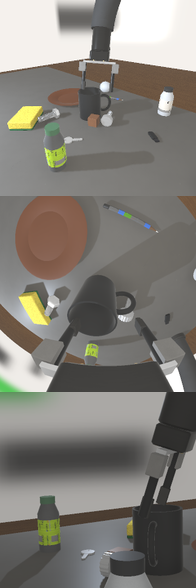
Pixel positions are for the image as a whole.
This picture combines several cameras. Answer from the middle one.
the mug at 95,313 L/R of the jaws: left
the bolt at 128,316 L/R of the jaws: right
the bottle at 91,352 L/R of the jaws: left
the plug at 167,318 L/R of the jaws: right
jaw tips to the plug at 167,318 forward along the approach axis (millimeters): 111
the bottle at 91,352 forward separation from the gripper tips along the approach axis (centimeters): 11.6
